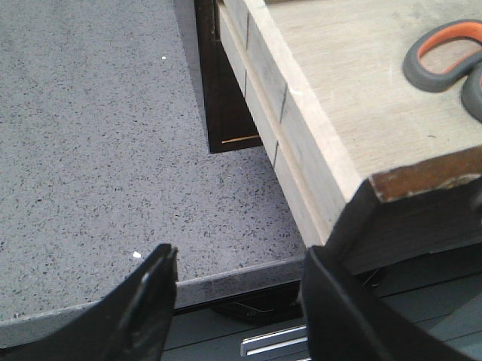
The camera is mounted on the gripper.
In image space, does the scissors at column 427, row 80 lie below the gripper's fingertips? No.
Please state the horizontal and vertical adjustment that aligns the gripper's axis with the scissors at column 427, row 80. It's 11.4 cm right and 4.1 cm up in the gripper's frame.
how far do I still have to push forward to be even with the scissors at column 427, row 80 The scissors at column 427, row 80: 12.9 cm.
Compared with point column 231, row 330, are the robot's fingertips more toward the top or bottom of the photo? The robot's fingertips are nearer the top of the photo than point column 231, row 330.
